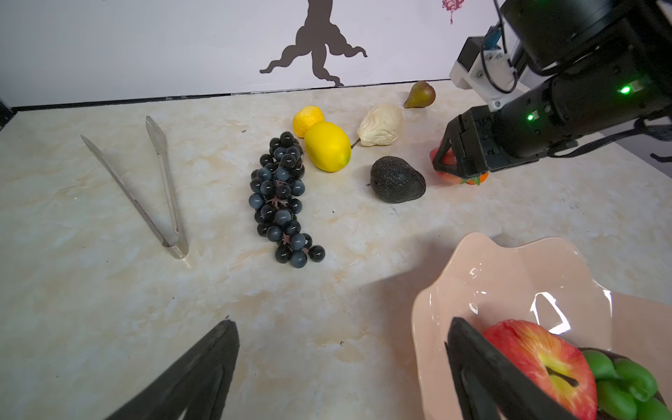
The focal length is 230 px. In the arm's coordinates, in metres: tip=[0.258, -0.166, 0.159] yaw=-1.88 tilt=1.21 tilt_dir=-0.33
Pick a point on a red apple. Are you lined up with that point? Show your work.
Red apple: at (540, 353)
Going straight down, the gripper lands at: (326, 387)
Offset right in the image ≈ 0.151 m
Offset up in the image ≈ 0.010 m
Image right, in the arm's axes = (cos(yaw), sin(yaw)) = (cos(-1.88), sin(-1.88)) = (-0.304, -0.953)
Image up, in the arm's axes = (-sin(yaw), cos(yaw)) = (0.953, -0.304)
Move = offset right * image right + offset up * image up = 0.151 * (-0.304, -0.953) + 0.010 * (0.953, -0.304) = (-0.036, -0.147) m
Goal = tip + move = (0.258, -0.166) + (-0.036, -0.147) = (0.222, -0.313) m
Distance to move = sqrt((-0.036)^2 + (-0.147)^2) = 0.151 m
Lined up (within 0.02 m)? 0.151 >= 0.02, so no
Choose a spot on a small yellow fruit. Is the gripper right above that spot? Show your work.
Small yellow fruit: at (327, 142)
Going straight down, the gripper lands at: (326, 387)
Offset right in the image ≈ -0.008 m
Offset up in the image ≈ 0.252 m
Image right, in the arm's axes = (cos(yaw), sin(yaw)) = (cos(-1.88), sin(-1.88)) = (-0.304, -0.953)
Image up, in the arm's axes = (-sin(yaw), cos(yaw)) = (0.953, -0.304)
Move = offset right * image right + offset up * image up = -0.008 * (-0.304, -0.953) + 0.252 * (0.953, -0.304) = (0.243, -0.069) m
Goal = tip + move = (0.258, -0.166) + (0.243, -0.069) = (0.501, -0.235) m
Distance to move = sqrt(0.243^2 + (-0.069)^2) = 0.253 m
Lined up (within 0.02 m)? 0.253 >= 0.02, so no
